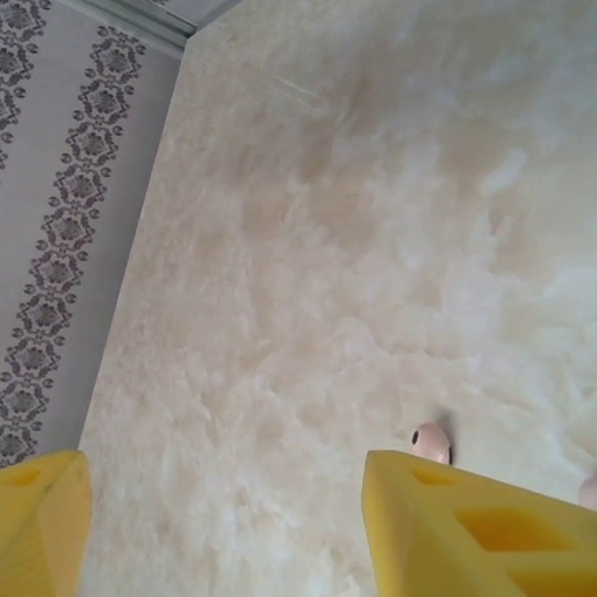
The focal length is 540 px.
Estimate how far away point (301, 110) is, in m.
0.422
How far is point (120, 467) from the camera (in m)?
0.555
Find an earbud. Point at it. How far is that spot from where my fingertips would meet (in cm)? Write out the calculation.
Where the fingertips would meet: at (227, 477), depth ~ 9.3 cm
Earbud: at (430, 445), depth ~ 23.9 cm
Forward = object depth - fingertip depth = 23.9 - 9.3 = 14.6 cm
Right of the fingertips ~ 9.1 cm
Down from the fingertips ~ 4.1 cm
Total distance = sqrt(forward**2 + right**2 + down**2) = sqrt(14.6**2 + 9.1**2 + 4.1**2) = 17.7 cm
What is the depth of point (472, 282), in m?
0.253
